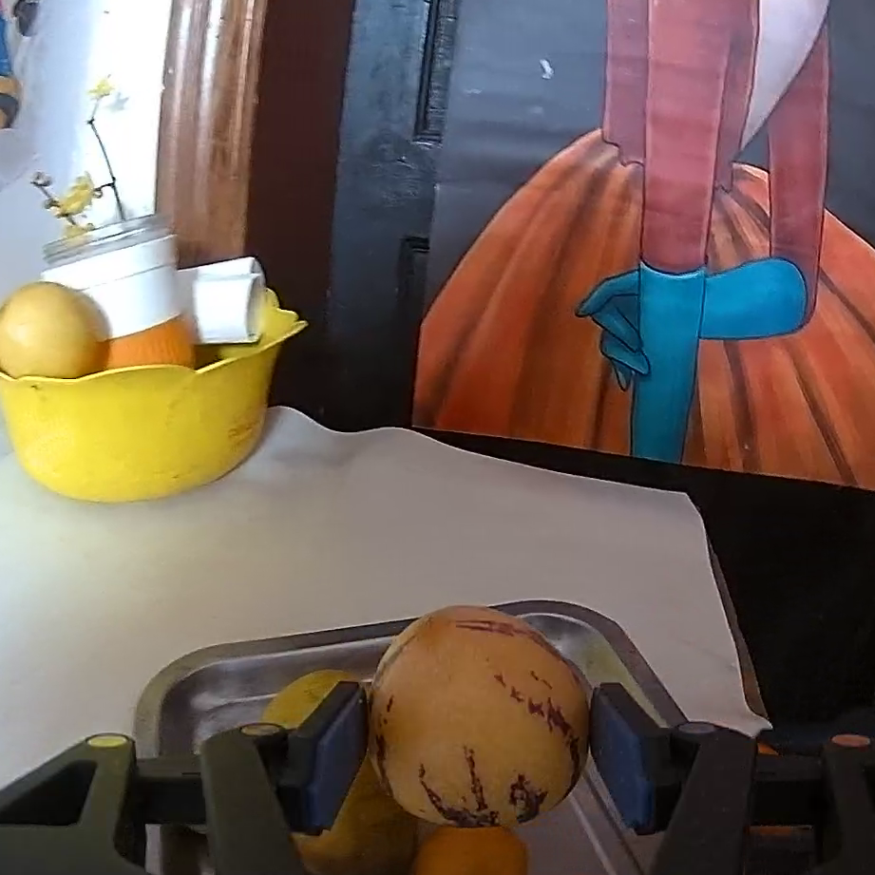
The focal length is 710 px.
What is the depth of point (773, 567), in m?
0.858
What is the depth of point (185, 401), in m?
0.341
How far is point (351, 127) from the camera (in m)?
0.610
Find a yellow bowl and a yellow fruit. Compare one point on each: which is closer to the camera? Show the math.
Yellow bowl: pixel (130, 432), depth ≈ 33.8 cm
Yellow fruit: pixel (479, 711), depth ≈ 13.6 cm
Compare the depths: 13.6 < 33.8
Closer to the camera: yellow fruit
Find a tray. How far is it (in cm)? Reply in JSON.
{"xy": [215, 690], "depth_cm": 26.5}
